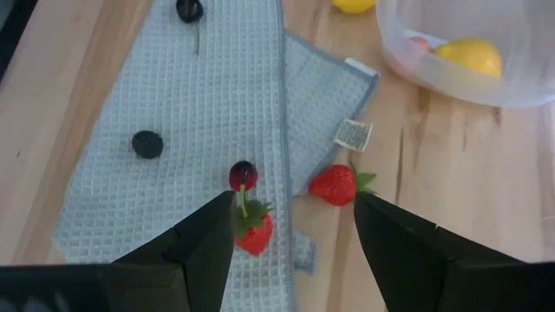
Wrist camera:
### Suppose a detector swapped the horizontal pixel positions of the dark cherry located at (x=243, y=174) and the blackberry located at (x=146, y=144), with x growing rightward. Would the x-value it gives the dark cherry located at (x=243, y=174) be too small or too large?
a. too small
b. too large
a.

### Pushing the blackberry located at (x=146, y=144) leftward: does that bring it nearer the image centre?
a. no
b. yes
a.

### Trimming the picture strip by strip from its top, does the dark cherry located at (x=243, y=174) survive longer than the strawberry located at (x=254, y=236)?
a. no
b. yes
a.

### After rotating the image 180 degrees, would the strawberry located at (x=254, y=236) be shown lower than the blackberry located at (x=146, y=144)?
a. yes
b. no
b.

